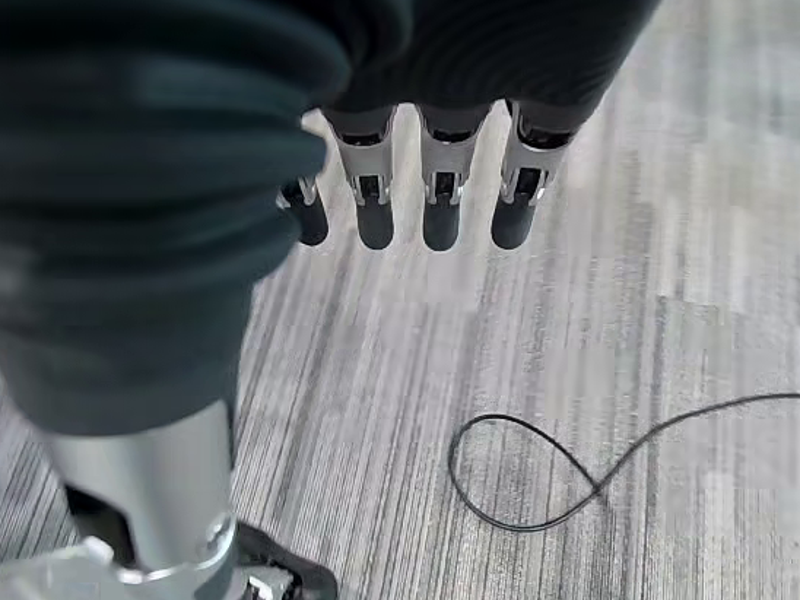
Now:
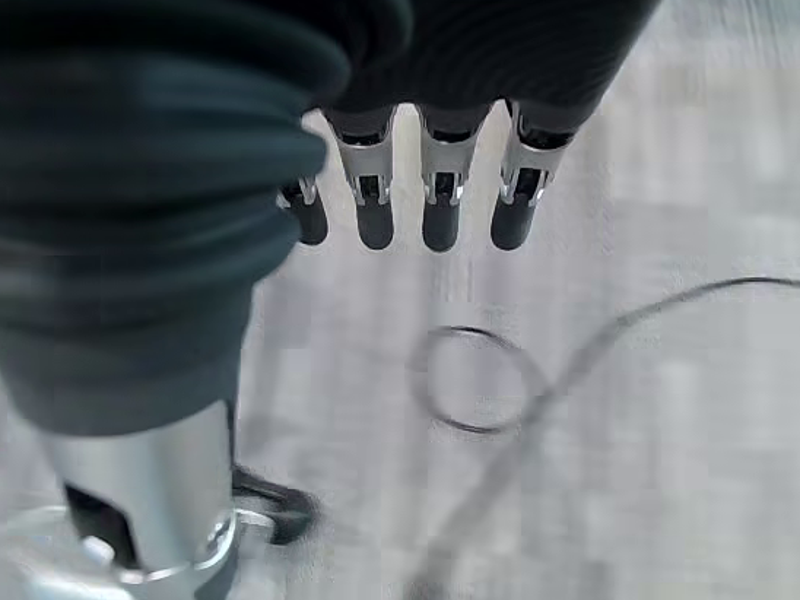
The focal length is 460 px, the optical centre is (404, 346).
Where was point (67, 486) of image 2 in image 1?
on the gripper
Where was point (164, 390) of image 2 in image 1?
on the gripper
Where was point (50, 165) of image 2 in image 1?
on the gripper
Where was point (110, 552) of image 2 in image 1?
on the gripper
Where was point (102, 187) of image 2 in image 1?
on the gripper
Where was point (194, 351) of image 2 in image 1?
on the gripper
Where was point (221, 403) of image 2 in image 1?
on the gripper
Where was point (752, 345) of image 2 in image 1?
[796, 460]
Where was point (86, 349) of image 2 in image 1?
on the gripper
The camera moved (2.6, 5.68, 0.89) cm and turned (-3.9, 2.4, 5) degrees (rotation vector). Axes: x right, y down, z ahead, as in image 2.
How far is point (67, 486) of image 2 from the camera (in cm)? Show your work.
Match in image 1: it moves with the camera, so can't triangulate
Estimated depth ≈ 6.6 cm
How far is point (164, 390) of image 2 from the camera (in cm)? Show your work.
Match in image 1: it moves with the camera, so can't triangulate
Estimated depth ≈ 6.1 cm
